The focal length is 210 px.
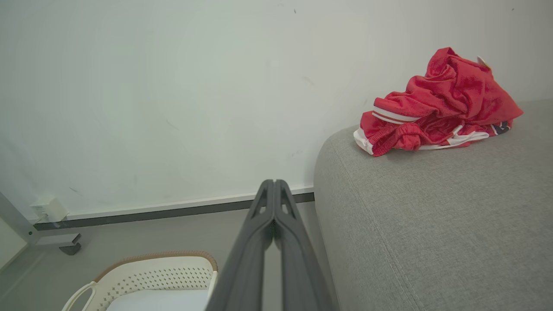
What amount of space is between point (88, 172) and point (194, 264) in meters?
0.574

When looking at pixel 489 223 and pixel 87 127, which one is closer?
pixel 489 223

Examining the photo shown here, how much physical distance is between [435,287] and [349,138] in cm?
32.2

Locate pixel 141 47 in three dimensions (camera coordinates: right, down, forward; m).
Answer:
(-0.345, -0.326, 0.536)

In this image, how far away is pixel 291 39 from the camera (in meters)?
0.529

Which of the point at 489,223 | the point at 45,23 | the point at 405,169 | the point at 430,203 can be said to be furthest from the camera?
the point at 45,23

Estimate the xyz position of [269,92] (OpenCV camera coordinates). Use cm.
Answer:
(-1.4, -22.8, 59.8)

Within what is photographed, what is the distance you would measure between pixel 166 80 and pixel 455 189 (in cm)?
67.8

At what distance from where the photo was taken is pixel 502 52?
0.529 meters

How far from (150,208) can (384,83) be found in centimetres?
92.0

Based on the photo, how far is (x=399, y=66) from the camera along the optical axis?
0.559m

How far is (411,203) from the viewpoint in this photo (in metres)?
0.269

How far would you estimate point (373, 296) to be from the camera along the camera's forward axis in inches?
9.38

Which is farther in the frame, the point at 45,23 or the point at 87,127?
the point at 87,127

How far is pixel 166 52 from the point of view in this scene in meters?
0.543

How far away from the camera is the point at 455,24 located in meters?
0.501

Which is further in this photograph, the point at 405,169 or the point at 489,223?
the point at 405,169

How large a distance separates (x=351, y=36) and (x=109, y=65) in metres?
0.646

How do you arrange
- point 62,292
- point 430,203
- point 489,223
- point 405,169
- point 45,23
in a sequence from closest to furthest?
point 489,223
point 430,203
point 405,169
point 45,23
point 62,292

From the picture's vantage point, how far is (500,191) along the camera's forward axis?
0.236 meters

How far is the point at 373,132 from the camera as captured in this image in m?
0.364

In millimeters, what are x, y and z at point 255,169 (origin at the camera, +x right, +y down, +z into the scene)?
(-69, -12, 738)

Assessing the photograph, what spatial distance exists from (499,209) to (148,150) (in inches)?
32.60
